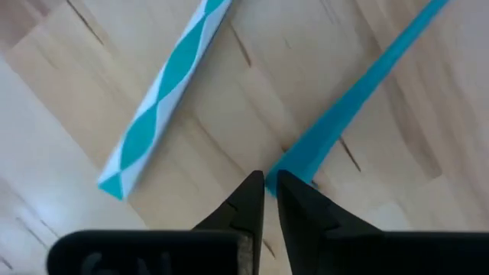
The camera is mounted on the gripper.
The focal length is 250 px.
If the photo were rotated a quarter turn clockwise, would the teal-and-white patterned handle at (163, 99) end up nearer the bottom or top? Top.
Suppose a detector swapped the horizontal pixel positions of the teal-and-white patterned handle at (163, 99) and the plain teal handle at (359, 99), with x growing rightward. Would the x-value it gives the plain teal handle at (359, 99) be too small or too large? Too small.
